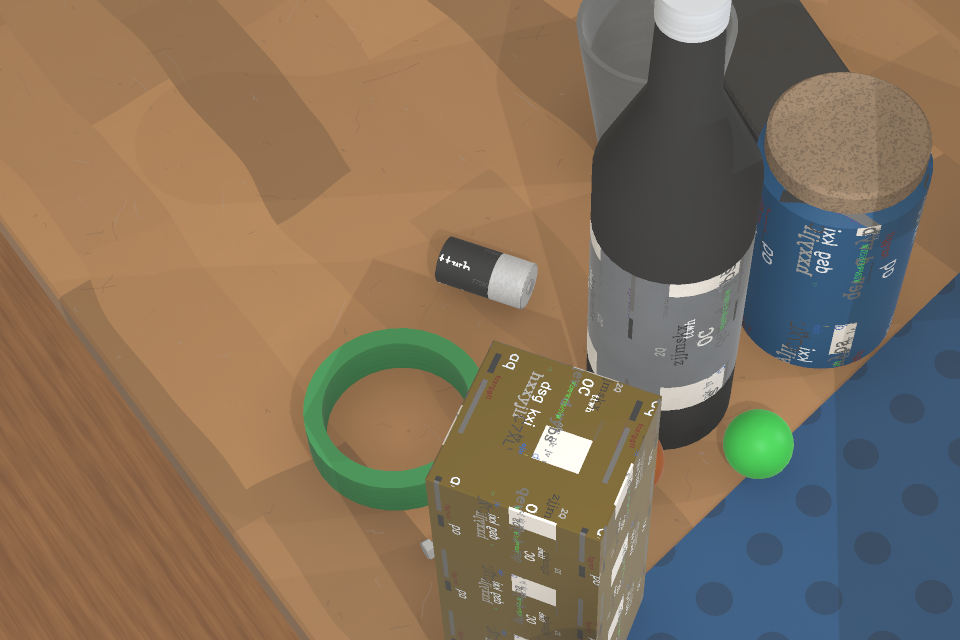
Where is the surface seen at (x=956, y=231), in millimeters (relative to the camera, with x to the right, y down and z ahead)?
(264, -49, 1016)

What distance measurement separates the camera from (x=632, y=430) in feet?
2.395

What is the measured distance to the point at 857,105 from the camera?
0.875m

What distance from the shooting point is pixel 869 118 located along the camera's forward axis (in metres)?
0.870

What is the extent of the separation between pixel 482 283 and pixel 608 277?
15.2 centimetres

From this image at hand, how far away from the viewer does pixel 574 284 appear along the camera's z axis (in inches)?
39.55

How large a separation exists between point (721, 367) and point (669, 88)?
197 mm

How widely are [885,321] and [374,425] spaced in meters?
0.271

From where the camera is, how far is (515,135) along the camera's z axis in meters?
1.064

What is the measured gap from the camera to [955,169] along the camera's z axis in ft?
3.410

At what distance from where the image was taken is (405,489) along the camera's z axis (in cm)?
91.3

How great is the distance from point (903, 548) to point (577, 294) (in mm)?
222

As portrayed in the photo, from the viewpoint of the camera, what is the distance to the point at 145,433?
6.350 feet

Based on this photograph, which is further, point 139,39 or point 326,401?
point 139,39

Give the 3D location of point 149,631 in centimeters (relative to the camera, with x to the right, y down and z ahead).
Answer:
(-32.6, 30.7, 181.0)

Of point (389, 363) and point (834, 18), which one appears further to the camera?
point (834, 18)

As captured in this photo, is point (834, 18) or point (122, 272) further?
point (834, 18)
